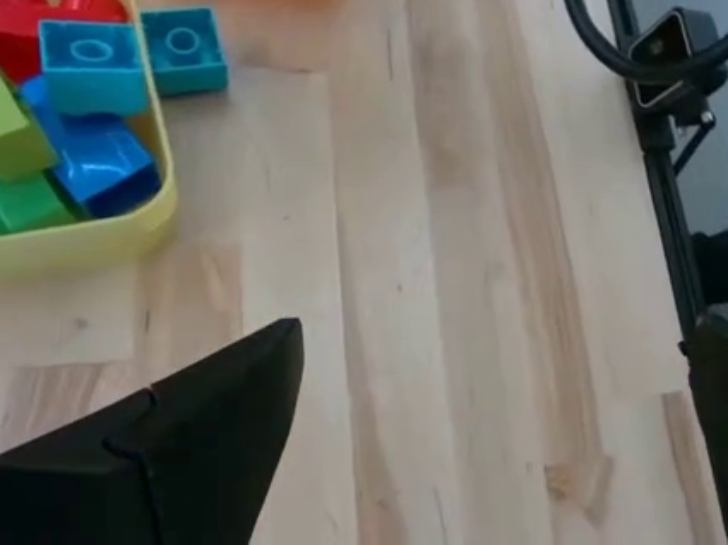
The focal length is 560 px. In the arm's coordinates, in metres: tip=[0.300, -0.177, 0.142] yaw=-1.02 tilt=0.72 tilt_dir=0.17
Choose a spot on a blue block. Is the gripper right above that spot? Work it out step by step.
Blue block: at (184, 47)
Where the gripper would land: (358, 384)
Gap right in the picture ≈ -0.091 m
Gap up in the picture ≈ 0.148 m
Picture right, in the arm's axes = (cos(yaw), sin(yaw)) = (cos(-1.02), sin(-1.02)) = (0.523, -0.852)
Picture up, in the arm's axes = (-sin(yaw), cos(yaw)) = (0.852, 0.523)
Move = gap right × picture right + gap up × picture up = -0.091 × (0.523, -0.852) + 0.148 × (0.852, 0.523) = (0.079, 0.155) m
New position = tip + move = (0.300, -0.177) + (0.079, 0.155) = (0.379, -0.022) m
Length of the move = √(0.079² + 0.155²) = 0.174 m
Lined up (within 0.02 m)? 0.174 ≥ 0.02, so no
